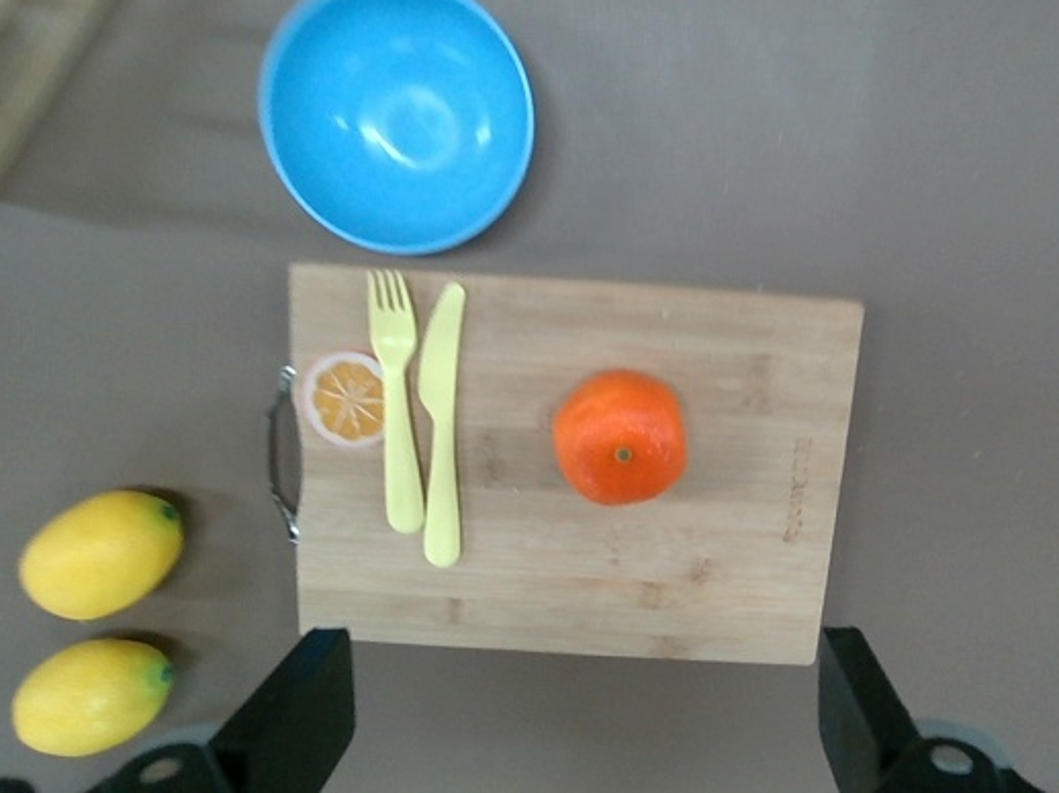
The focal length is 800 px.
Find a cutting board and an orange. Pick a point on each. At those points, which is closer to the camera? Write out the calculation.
Cutting board: at (706, 571), depth ≈ 49.1 cm
Orange: at (620, 430), depth ≈ 41.1 cm
Compare the depths: 41.1 < 49.1
Answer: orange
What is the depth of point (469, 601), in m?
0.49
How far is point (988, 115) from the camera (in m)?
0.45
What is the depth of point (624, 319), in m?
0.46
